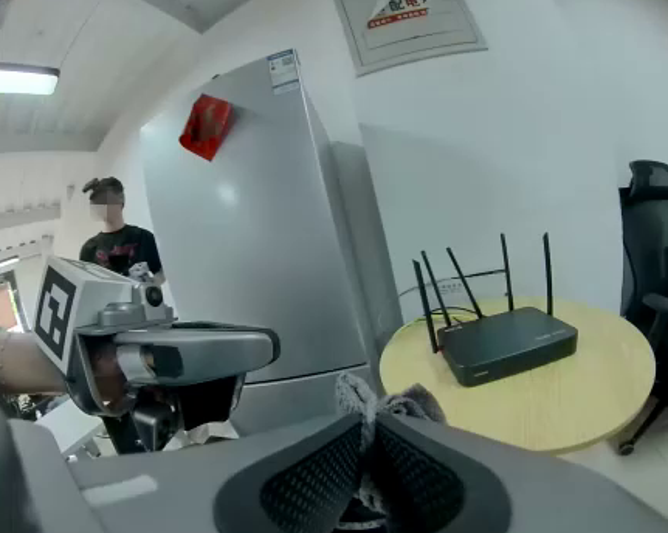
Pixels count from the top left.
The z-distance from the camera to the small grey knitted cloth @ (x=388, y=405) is 107 millimetres.
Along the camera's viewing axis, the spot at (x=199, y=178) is 474 millimetres out.
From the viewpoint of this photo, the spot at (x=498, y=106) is 501 millimetres away.
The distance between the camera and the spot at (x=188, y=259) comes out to 513 millimetres.
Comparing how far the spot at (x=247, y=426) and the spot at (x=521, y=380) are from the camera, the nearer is the spot at (x=521, y=380).
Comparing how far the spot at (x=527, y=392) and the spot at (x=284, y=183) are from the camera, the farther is the spot at (x=284, y=183).
